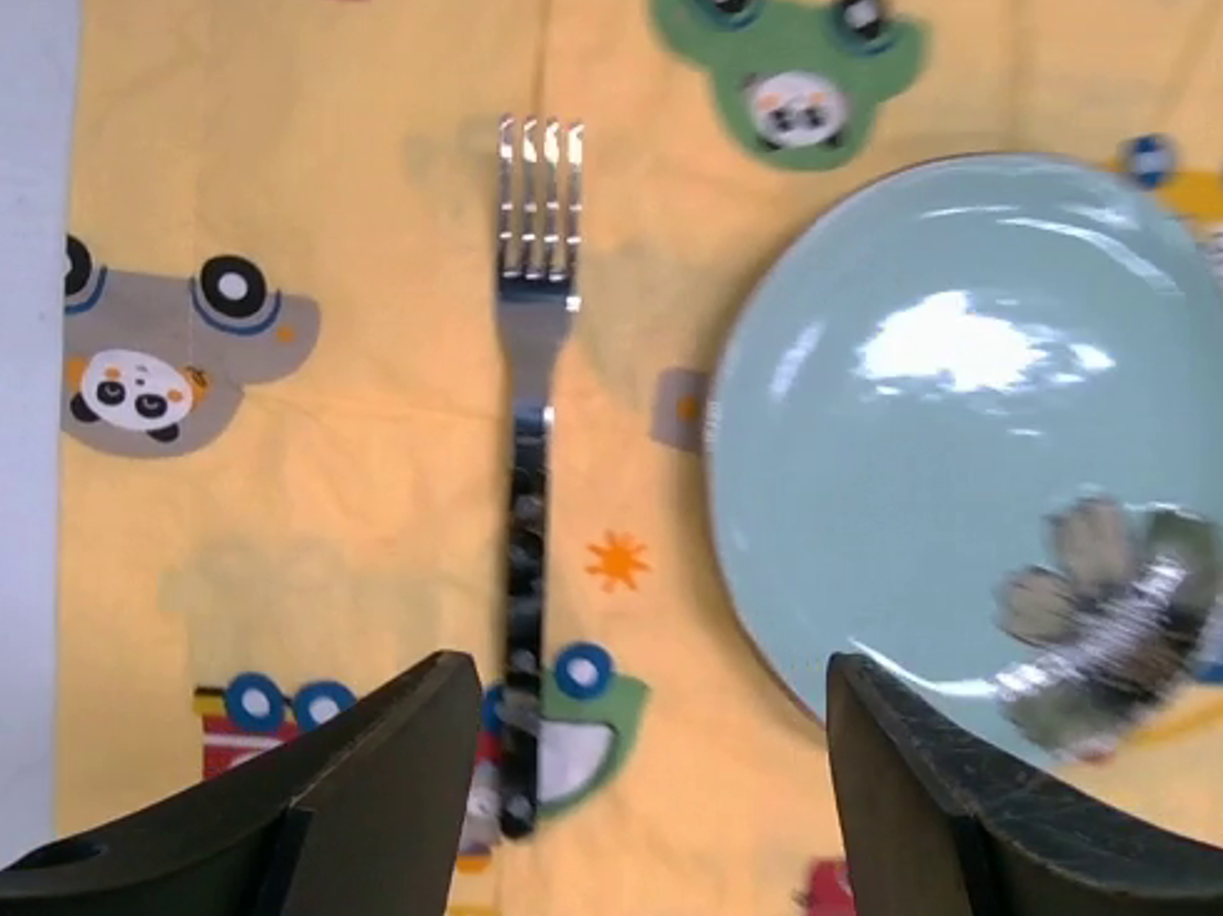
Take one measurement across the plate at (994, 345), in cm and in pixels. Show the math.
Physical span ≈ 19.9 cm
Edge pixels: (764, 657), (1190, 232)
Span in the image = √((1190 - 764)² + (657 - 232)²) = 602 px
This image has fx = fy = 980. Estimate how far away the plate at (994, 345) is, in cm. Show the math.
Distance = focal length × physical span / span in the image = 980 × 19.9 / 602 = 32.4 cm
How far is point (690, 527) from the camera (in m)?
0.31
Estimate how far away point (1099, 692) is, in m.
0.33
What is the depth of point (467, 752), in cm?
14.3
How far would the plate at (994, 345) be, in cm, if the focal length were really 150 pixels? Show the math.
Distance = focal length × physical span / span in the image = 150 × 19.9 / 602 = 5.0 cm
